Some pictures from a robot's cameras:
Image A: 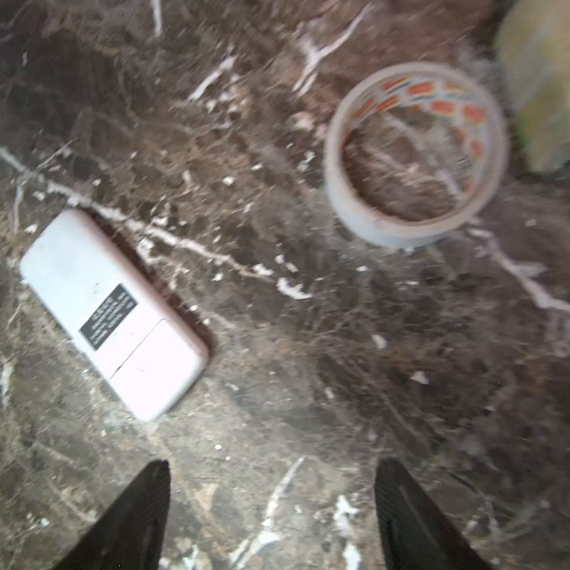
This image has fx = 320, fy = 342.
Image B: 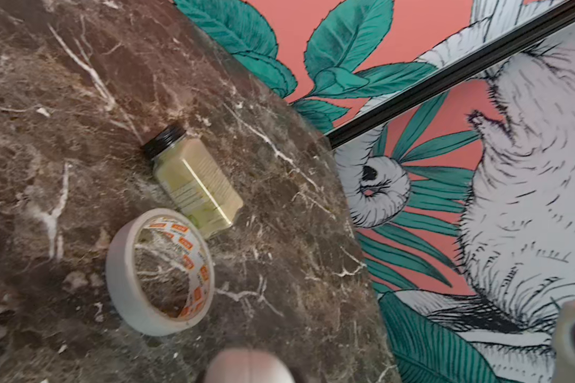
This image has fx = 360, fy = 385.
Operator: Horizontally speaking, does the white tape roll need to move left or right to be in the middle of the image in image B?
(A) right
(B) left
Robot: A
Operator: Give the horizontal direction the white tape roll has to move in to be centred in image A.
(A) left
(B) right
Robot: A
